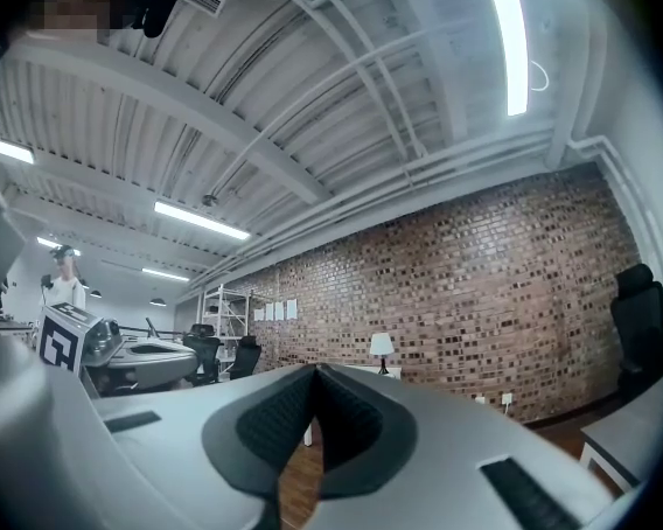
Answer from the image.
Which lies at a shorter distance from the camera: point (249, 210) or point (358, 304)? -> point (358, 304)
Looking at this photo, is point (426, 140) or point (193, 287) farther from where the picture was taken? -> point (193, 287)
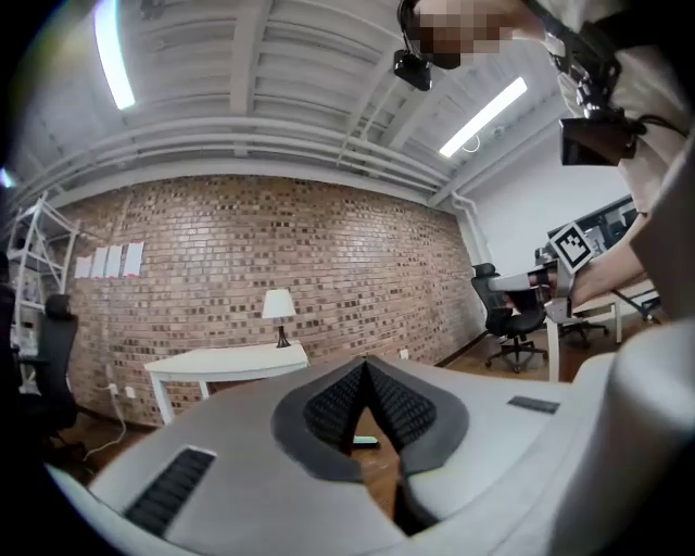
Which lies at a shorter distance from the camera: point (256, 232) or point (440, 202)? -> point (256, 232)
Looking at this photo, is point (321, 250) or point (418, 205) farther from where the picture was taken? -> point (418, 205)
